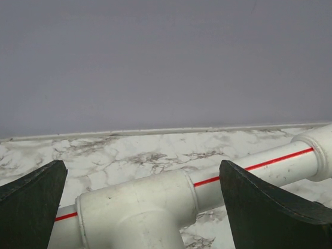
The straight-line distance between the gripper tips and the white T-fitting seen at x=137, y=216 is 0.029 m.
